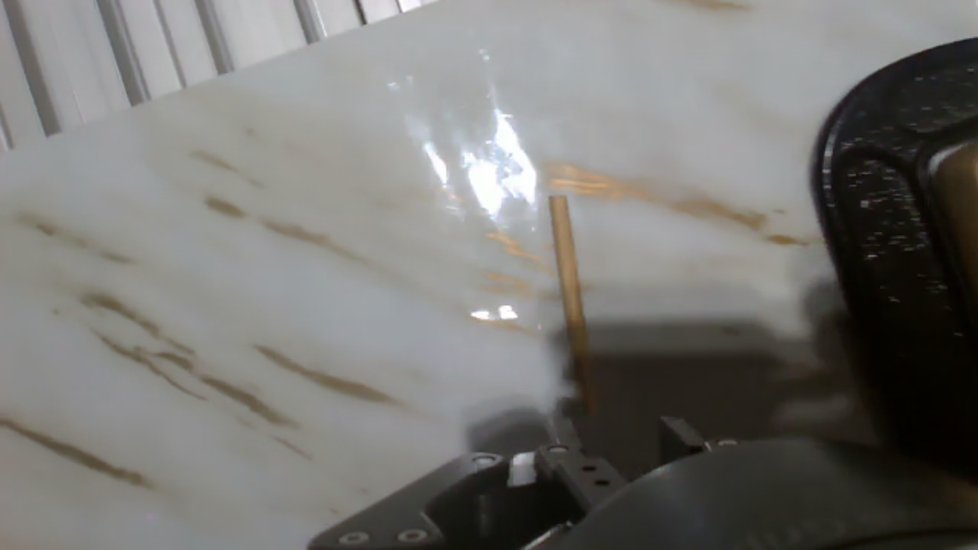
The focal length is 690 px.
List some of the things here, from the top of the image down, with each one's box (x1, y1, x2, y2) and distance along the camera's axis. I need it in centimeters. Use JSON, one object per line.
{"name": "black speckled tray", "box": [813, 40, 978, 478], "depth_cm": 30.3}
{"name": "wooden stick", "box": [549, 196, 597, 414], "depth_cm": 31.8}

